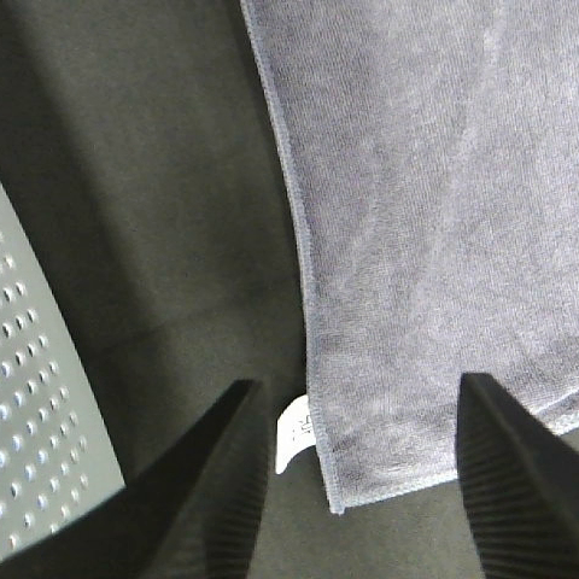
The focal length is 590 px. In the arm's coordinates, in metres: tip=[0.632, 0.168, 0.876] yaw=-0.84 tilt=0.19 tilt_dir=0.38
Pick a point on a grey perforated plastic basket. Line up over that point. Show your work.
Grey perforated plastic basket: pixel (47, 465)
Where the gripper would land: (329, 276)
Error right in the image ~ -0.096 m
Error up in the image ~ -0.052 m
Image right, in the arm's axes = (cos(yaw), sin(yaw)) = (cos(-0.84), sin(-0.84)) = (0.667, -0.745)
Image up, in the arm's axes = (-sin(yaw), cos(yaw)) = (0.745, 0.667)
Move = error right * image right + error up * image up = -0.096 * (0.667, -0.745) + (-0.052) * (0.745, 0.667) = (-0.103, 0.037) m
Goal = tip + move = (0.632, 0.168) + (-0.103, 0.037) = (0.529, 0.205) m
Distance to move = sqrt((-0.103)**2 + 0.037**2) = 0.109 m
Lined up to begin with (within 0.02 m)? 0.109 >= 0.02, so no
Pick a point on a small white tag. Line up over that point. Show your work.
Small white tag: pixel (293, 425)
Where the gripper would land: (329, 276)
Error right in the image ~ -0.015 m
Error up in the image ~ -0.066 m
Image right, in the arm's axes = (cos(yaw), sin(yaw)) = (cos(-0.84), sin(-0.84)) = (0.667, -0.745)
Image up, in the arm's axes = (-sin(yaw), cos(yaw)) = (0.745, 0.667)
Move = error right * image right + error up * image up = -0.015 * (0.667, -0.745) + (-0.066) * (0.745, 0.667) = (-0.059, -0.033) m
Goal = tip + move = (0.632, 0.168) + (-0.059, -0.033) = (0.573, 0.135) m
Distance to move = sqrt((-0.059)**2 + (-0.033)**2) = 0.068 m
Lined up to begin with (within 0.02 m)? 0.068 >= 0.02, so no
